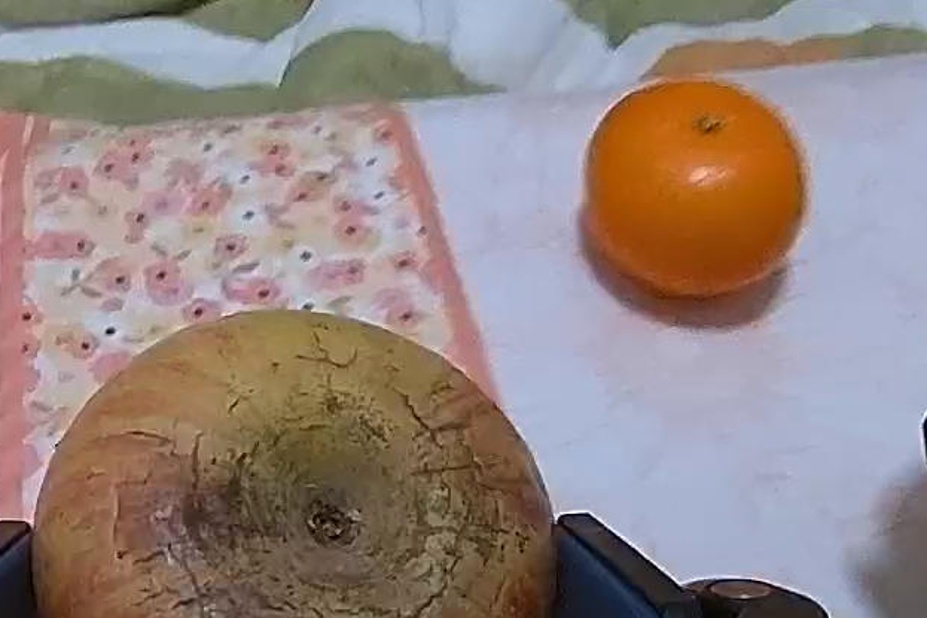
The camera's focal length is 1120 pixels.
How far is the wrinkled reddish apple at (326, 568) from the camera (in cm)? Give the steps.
Real span: about 6.3 cm
Endpoints: (34, 568), (554, 568)
Span in the image = 554 - 34 = 520 px
Depth = focal length * real span / span in the image = 1120 * 6.3 / 520 = 13.6 cm
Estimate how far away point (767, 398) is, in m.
0.253
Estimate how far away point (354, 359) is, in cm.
14.0
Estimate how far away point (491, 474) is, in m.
0.134
